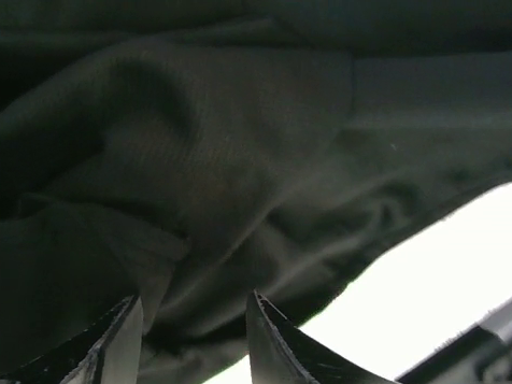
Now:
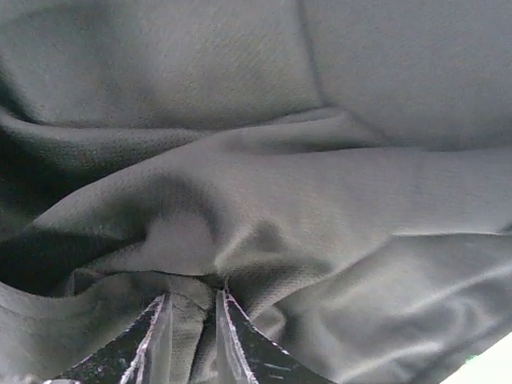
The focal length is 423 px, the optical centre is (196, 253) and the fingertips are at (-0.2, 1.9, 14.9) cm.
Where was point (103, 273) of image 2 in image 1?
[55, 196]
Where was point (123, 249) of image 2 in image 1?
[79, 164]
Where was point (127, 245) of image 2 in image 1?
[84, 160]
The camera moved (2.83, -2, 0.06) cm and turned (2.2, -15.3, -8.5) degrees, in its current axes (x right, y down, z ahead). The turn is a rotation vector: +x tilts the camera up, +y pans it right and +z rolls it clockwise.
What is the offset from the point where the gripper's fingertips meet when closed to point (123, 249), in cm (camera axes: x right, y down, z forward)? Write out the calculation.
In image 1: (79, 164)
Lens distortion: small
Corrected for the turn = (79, 164) rotated by (-2.2, 15.3, 8.5) degrees = (207, 176)
Shift in x = 207 - 123 = 84 px
Pixels from centre = 207 - 196 = 11 px
Depth = (focal length * move right - pixels from centre * move ahead) / shift = (423 * 2.83 - 11 * 0.06) / 84 = (1197.09 - 0.66) / 84 = 1196.43 / 84 = 14.2 cm
Right of the camera = (x - centre x) * depth / focal length = (123 - 196) * 14.2 / 423 = -2.5 cm
Down from the camera = (y - centre y) * depth / focal length = (249 - 253) * 14.2 / 423 = -0.1 cm
Offset = (right, down, depth) - fingertips = (-2.5, -0.1, 14.2) - (-0.2, 1.9, 14.9) = (-2.3, -2.0, -0.7) cm
Is that point where the fingertips would close? maybe
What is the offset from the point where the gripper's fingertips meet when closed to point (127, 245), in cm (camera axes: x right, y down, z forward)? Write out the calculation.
In image 1: (84, 160)
Lens distortion: small
Corrected for the turn = (84, 160) rotated by (-2.2, 15.3, 8.5) degrees = (213, 173)
Shift in x = 213 - 127 = 86 px
Pixels from centre = 213 - 196 = 17 px
Depth = (focal length * move right - pixels from centre * move ahead) / shift = (423 * 2.83 - 17 * 0.06) / 86 = (1197.09 - 1.02) / 86 = 1196.07 / 86 = 13.9 cm
Right of the camera = (x - centre x) * depth / focal length = (127 - 196) * 13.9 / 423 = -2.3 cm
Down from the camera = (y - centre y) * depth / focal length = (245 - 253) * 13.9 / 423 = -0.3 cm
Offset = (right, down, depth) - fingertips = (-2.3, -0.3, 13.9) - (-0.2, 1.9, 14.9) = (-2.1, -2.2, -1.0) cm
Is that point where the fingertips would close? no
